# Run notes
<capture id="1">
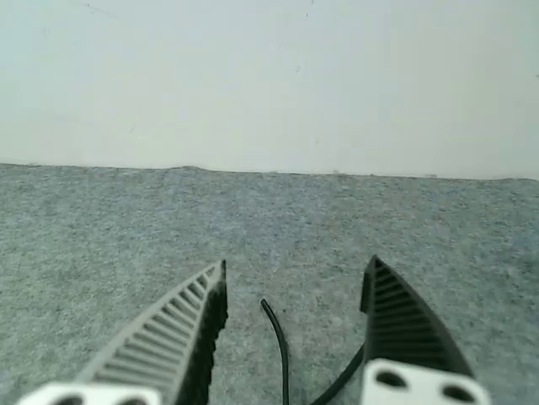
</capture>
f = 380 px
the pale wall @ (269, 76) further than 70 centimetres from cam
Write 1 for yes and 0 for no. 0
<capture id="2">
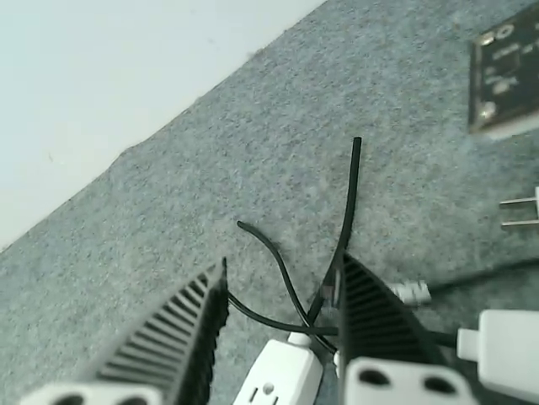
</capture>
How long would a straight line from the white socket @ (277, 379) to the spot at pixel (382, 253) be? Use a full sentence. From the white socket @ (277, 379) to the spot at pixel (382, 253) it is 8.5 centimetres.
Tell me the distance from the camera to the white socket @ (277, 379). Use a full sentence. The z-distance from the camera to the white socket @ (277, 379) is 17.5 centimetres.
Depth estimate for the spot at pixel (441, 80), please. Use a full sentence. Relative to the camera, the spot at pixel (441, 80) sits at a depth of 26.2 centimetres.
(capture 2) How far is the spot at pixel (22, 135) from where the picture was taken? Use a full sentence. The spot at pixel (22, 135) appears at a camera distance of 39.7 centimetres.
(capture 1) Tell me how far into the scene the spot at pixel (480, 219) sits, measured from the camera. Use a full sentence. The spot at pixel (480, 219) appears at a camera distance of 39.9 centimetres.
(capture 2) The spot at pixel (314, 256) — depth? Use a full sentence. The range from the camera to the spot at pixel (314, 256) is 23.0 centimetres.
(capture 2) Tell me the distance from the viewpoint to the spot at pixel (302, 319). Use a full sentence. The distance between the camera and the spot at pixel (302, 319) comes out to 20.2 centimetres.
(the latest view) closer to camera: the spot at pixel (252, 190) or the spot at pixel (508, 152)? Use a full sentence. Of the spot at pixel (252, 190) and the spot at pixel (508, 152), the camera is closer to the spot at pixel (508, 152).
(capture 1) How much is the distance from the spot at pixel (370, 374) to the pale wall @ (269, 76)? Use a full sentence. In the real scene, the spot at pixel (370, 374) and the pale wall @ (269, 76) are separated by 38.4 centimetres, point to point.
